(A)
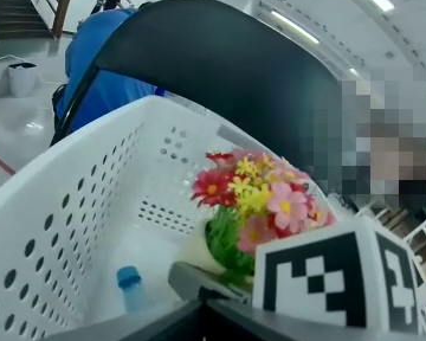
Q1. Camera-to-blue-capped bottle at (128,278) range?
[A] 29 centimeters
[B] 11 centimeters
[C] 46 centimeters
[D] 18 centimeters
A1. [D]

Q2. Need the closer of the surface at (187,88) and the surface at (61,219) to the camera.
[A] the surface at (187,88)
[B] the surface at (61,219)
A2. [B]

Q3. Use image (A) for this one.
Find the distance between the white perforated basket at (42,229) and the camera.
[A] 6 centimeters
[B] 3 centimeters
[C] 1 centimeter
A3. [A]

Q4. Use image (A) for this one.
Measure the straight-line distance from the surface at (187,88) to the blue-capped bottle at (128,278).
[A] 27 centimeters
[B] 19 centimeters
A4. [A]

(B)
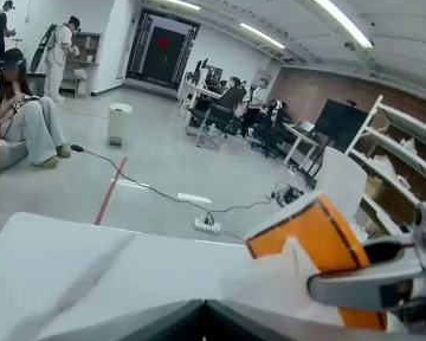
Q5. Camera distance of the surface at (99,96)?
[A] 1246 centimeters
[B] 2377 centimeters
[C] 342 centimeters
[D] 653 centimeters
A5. [C]

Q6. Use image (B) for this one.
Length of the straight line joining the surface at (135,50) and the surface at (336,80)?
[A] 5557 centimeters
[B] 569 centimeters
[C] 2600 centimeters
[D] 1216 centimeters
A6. [B]

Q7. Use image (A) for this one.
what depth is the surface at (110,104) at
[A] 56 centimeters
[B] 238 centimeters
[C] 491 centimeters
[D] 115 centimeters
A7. [A]

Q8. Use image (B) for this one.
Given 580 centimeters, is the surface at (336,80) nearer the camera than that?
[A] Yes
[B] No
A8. [A]

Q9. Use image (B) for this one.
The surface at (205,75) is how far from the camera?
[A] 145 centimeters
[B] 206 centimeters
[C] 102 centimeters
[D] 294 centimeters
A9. [D]

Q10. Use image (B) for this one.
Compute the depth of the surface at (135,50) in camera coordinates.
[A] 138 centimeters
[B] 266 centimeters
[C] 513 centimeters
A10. [C]

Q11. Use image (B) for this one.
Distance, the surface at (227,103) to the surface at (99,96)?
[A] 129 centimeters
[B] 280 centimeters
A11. [B]

